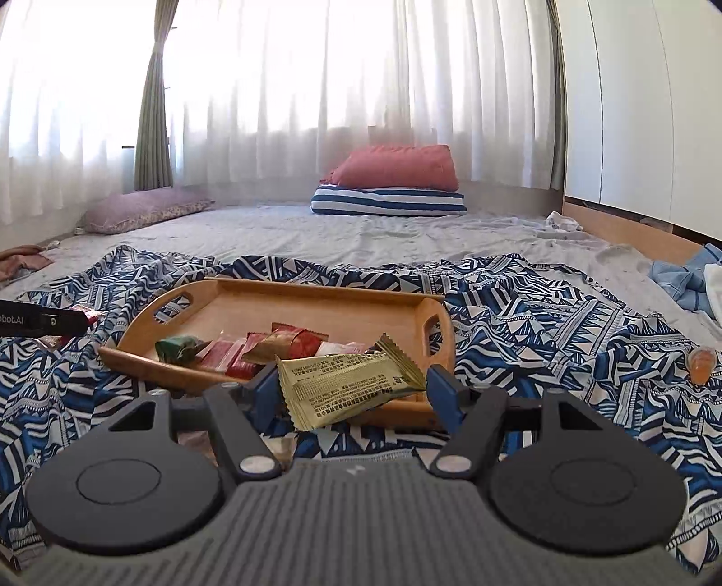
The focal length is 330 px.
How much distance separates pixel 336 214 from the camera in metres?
1.335

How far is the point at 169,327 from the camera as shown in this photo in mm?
374

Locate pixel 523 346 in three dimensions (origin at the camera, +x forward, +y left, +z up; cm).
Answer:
(36.2, -19.9, -7.0)

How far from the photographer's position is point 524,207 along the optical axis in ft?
5.258

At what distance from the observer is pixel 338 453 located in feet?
0.736

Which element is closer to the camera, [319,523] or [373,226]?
[319,523]

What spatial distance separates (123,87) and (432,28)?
5.523ft

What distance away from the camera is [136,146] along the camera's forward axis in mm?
1421

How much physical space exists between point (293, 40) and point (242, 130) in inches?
22.72

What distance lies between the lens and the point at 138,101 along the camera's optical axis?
4.582 feet

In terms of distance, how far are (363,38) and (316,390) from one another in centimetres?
183.5

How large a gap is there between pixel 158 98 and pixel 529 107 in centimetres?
202.7

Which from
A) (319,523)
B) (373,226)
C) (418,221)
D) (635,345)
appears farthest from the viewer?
(418,221)

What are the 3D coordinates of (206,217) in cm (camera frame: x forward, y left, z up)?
(137.3, 66.7, 31.5)

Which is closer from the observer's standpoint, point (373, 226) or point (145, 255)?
point (145, 255)

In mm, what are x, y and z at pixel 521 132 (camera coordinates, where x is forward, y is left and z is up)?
(1479, -862, 812)

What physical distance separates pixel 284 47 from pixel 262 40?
146 mm

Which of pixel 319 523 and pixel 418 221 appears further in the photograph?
pixel 418 221

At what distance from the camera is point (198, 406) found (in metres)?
0.080

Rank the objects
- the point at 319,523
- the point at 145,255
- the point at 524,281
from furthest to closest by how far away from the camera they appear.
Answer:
the point at 145,255
the point at 524,281
the point at 319,523

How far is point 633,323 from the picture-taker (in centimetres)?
36.4

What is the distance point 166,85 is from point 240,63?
488mm

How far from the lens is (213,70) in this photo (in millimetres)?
1474
